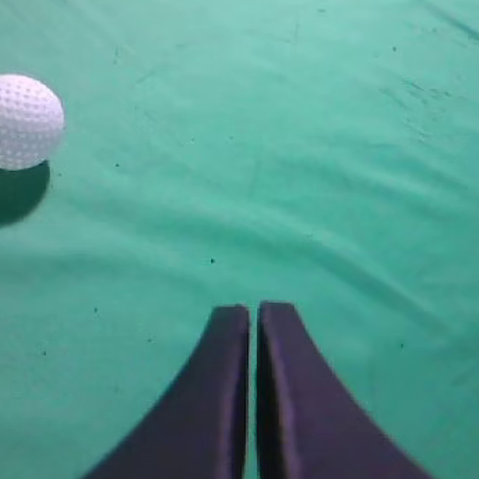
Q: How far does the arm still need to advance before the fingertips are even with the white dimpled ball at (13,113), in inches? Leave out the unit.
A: 6.3
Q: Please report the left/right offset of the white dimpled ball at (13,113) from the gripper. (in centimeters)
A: 9.6 to the left
